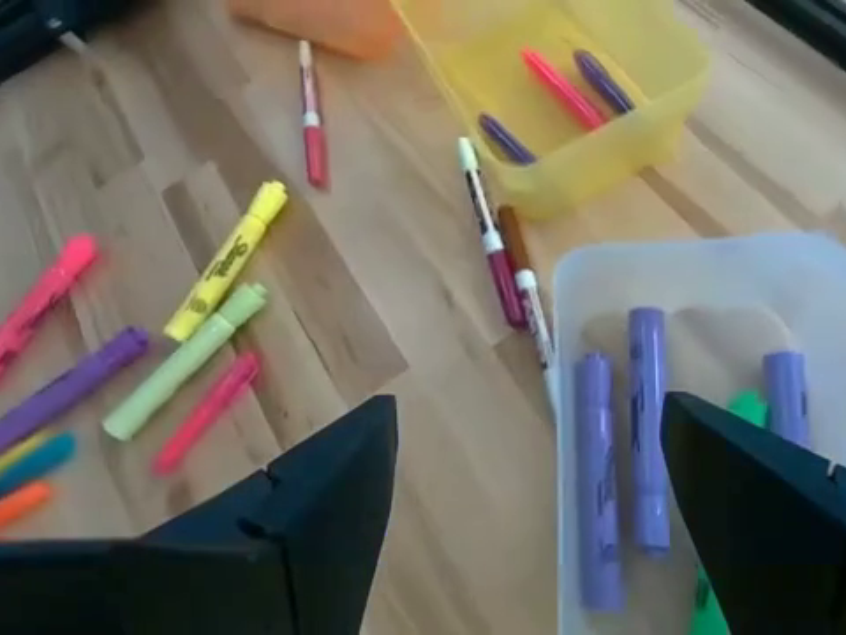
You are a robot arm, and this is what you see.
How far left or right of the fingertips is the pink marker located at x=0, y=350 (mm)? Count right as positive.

-328

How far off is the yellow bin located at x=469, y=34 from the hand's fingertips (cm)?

37.7

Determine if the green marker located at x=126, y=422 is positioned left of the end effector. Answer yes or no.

yes

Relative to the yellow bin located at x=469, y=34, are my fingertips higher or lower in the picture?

lower

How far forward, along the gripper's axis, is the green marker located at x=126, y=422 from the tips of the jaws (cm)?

19.4

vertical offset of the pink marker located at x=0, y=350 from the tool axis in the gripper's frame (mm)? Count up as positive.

-95

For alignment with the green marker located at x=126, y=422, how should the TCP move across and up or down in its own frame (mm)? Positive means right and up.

[-220, -118]

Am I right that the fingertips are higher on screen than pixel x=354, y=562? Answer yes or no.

yes

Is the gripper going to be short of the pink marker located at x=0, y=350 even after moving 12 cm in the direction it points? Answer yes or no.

yes

